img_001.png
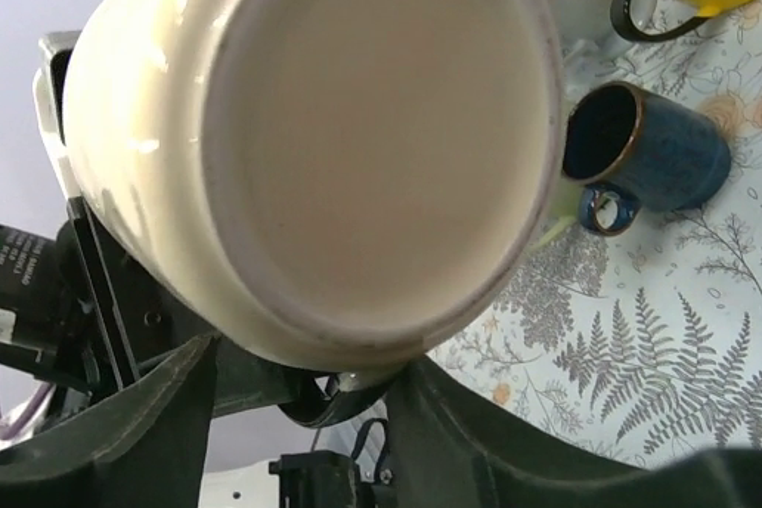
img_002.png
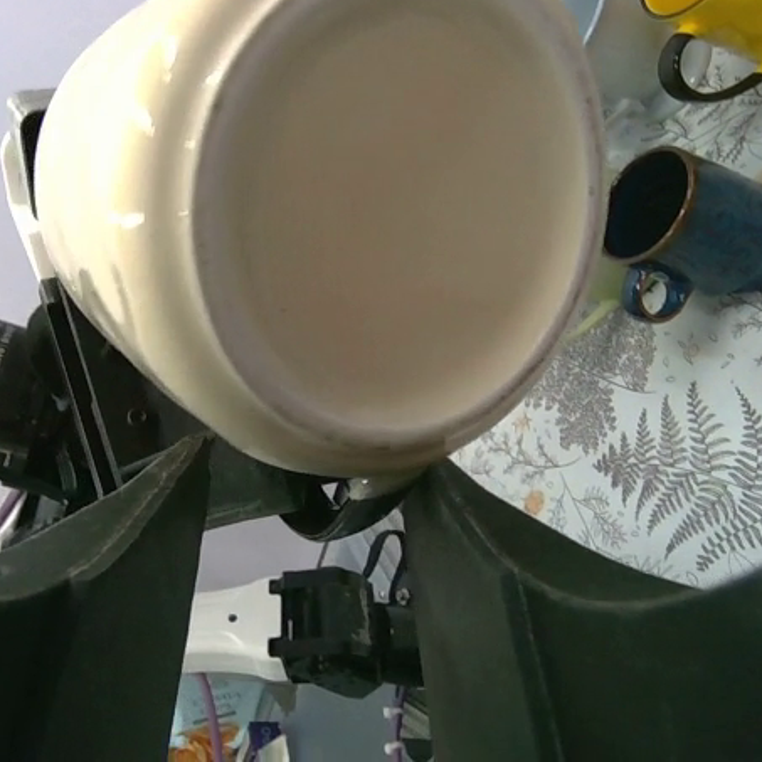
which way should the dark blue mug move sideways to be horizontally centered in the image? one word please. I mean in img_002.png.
Left.
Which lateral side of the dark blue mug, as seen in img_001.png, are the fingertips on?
Left.
